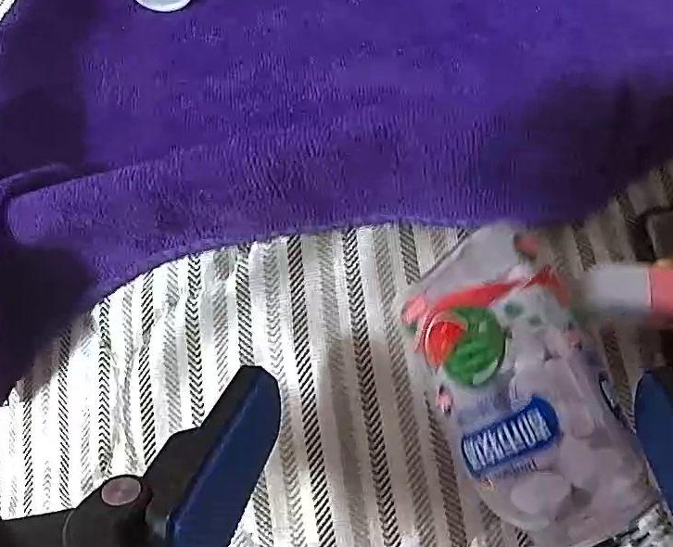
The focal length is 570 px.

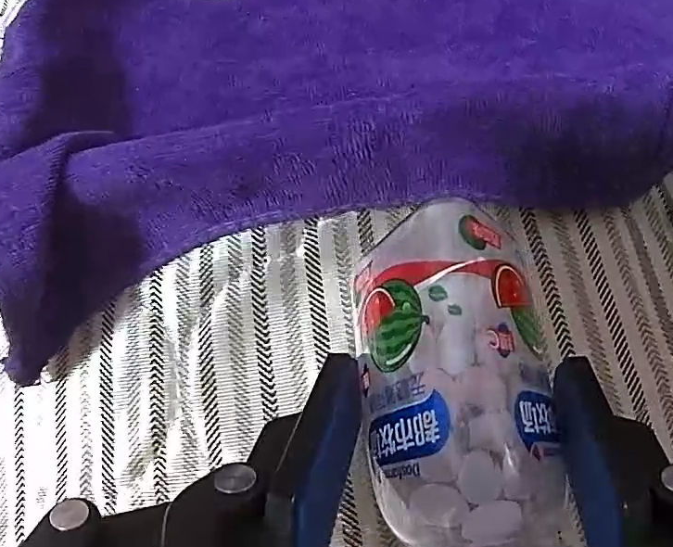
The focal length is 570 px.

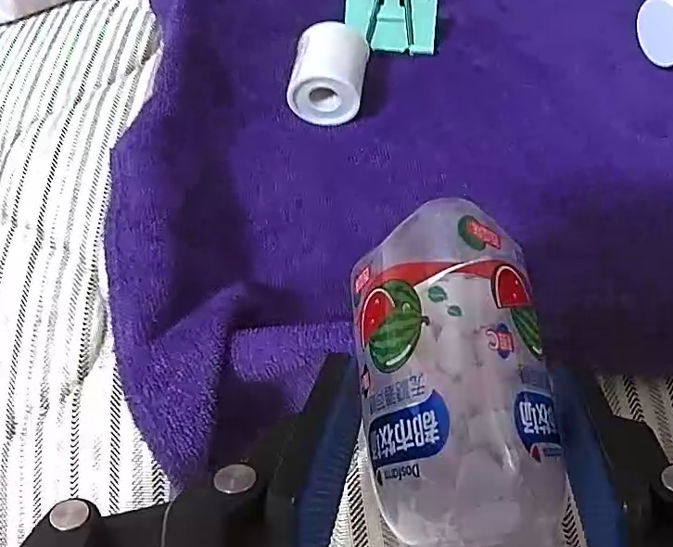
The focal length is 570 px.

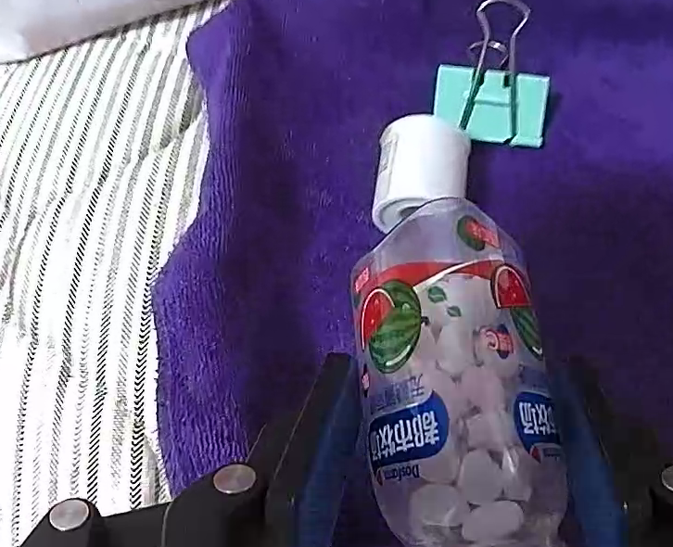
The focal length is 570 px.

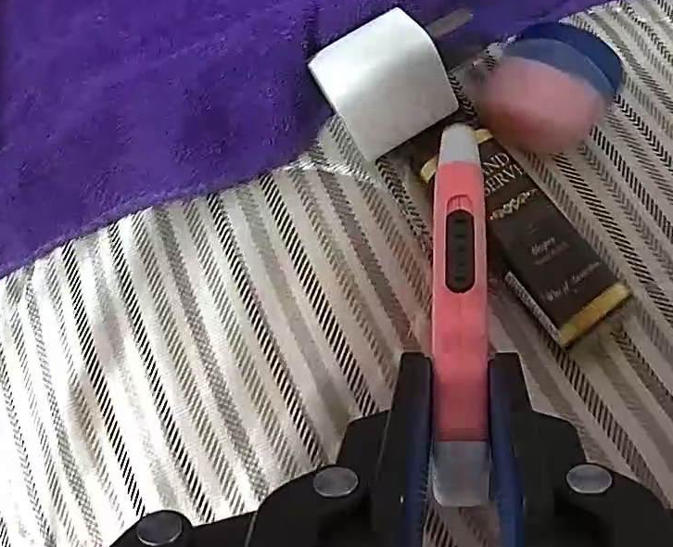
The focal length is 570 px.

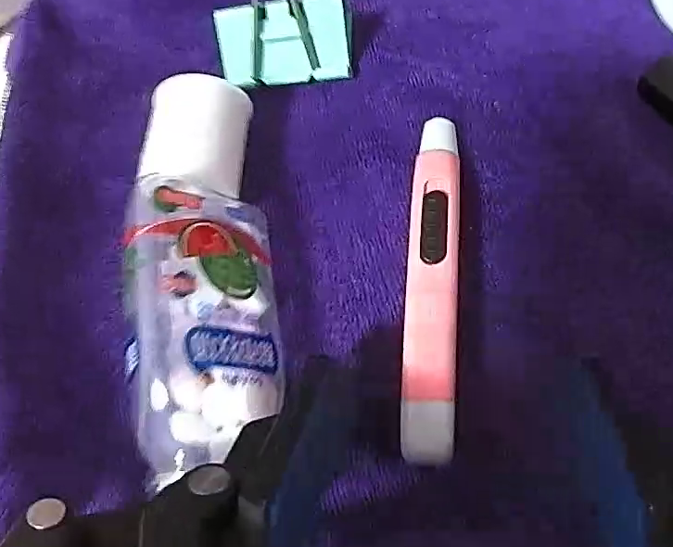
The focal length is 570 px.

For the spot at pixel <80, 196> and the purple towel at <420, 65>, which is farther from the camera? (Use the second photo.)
purple towel at <420, 65>
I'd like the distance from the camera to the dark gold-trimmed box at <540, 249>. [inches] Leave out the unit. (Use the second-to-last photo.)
5.2
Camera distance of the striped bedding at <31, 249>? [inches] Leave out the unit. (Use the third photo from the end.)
8.0
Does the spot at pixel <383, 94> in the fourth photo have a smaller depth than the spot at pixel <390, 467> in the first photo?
no
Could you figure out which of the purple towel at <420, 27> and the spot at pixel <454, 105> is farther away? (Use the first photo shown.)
purple towel at <420, 27>
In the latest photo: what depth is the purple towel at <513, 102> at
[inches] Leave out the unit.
6.2
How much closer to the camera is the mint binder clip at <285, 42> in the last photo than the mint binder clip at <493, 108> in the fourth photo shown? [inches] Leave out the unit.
1.1
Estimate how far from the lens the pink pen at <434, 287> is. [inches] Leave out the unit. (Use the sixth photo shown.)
5.1
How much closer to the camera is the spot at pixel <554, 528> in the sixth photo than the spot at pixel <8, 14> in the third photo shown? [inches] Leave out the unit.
6.3
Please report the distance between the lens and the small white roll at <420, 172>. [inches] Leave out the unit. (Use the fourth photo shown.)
6.6
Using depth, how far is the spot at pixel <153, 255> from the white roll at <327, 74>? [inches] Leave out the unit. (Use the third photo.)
3.7
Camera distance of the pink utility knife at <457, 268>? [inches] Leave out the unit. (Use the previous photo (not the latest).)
4.7
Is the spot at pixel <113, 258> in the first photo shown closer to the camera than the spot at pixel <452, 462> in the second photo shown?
no
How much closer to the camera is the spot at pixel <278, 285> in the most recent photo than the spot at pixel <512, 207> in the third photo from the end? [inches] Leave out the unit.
1.4
